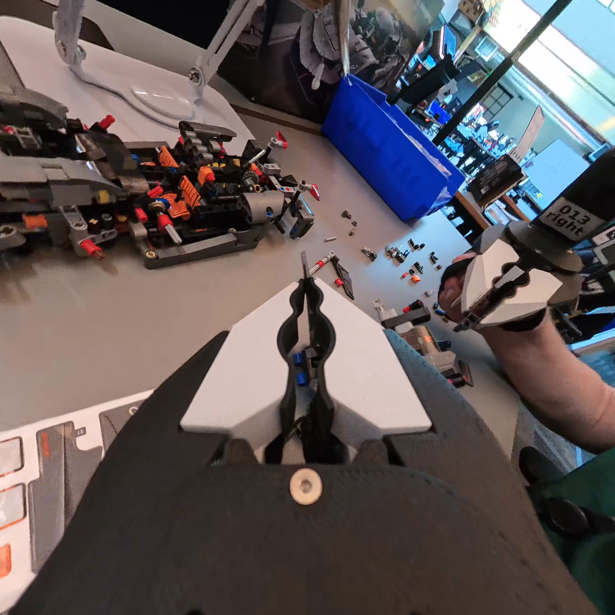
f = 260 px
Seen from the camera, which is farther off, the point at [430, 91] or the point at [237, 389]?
The point at [430, 91]

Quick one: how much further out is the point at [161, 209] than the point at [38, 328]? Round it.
5 centimetres

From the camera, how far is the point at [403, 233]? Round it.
49 centimetres

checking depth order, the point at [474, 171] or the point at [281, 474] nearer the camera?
The point at [281, 474]

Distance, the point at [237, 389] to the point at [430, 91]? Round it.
286 centimetres

